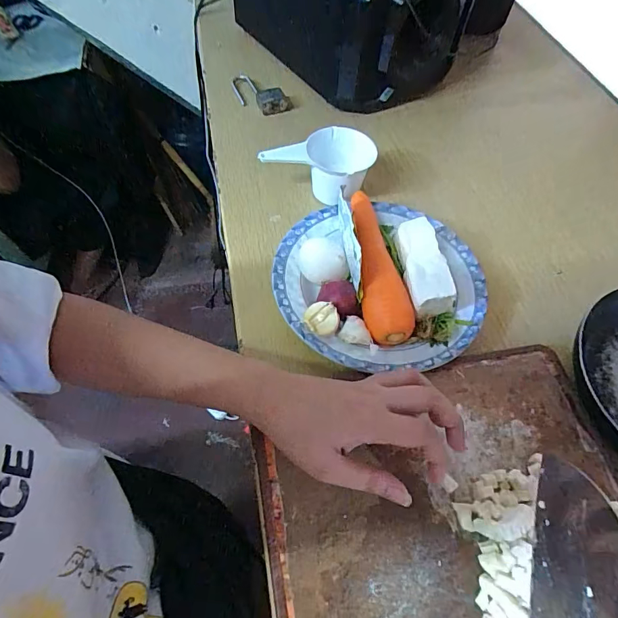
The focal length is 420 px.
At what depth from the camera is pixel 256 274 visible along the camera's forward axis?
1.573 feet

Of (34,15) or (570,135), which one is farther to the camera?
(34,15)

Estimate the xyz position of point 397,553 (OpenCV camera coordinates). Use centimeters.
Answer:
(6.7, 18.3, 31.4)

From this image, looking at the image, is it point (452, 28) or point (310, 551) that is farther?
point (452, 28)

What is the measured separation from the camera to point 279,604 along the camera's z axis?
11.54 inches

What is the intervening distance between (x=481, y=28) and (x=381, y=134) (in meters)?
0.334

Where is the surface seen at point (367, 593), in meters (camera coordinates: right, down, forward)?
(0.042, 0.203, 0.299)

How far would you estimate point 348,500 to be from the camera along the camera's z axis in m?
0.329

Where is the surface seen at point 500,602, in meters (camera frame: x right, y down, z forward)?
(0.130, 0.199, 0.285)

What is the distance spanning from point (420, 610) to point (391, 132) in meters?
0.585

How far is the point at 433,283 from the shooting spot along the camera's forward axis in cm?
39.5

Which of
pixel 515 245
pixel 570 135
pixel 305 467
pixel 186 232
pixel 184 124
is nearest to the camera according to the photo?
pixel 305 467

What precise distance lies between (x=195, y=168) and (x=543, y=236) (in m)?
1.452

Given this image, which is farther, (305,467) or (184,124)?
(184,124)

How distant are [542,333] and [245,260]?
1.148ft

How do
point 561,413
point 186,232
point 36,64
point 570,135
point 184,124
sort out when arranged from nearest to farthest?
1. point 561,413
2. point 570,135
3. point 36,64
4. point 184,124
5. point 186,232

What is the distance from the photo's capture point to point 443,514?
1.087 ft

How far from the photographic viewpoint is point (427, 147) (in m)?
0.617

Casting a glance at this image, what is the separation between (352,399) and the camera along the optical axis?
0.308 meters

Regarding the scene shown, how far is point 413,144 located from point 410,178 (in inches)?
1.88

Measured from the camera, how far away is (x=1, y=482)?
215 millimetres

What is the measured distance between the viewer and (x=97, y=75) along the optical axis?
1.292 m

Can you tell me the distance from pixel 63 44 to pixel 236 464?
136.7 cm
